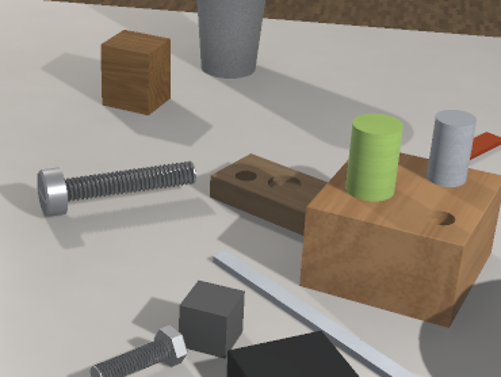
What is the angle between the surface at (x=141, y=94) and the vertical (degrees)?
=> approx. 0°
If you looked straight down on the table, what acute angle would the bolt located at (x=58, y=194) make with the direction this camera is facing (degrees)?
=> approx. 67°
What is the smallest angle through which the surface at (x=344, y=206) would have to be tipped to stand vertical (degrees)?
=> approx. 90°
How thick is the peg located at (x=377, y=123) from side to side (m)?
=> approx. 0.03 m
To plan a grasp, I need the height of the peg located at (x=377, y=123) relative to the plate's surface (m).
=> approx. 0.04 m
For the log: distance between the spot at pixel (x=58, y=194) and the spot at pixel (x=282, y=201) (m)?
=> approx. 0.14 m
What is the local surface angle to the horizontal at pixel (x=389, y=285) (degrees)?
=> approx. 90°
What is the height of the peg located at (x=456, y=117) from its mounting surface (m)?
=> approx. 0.04 m
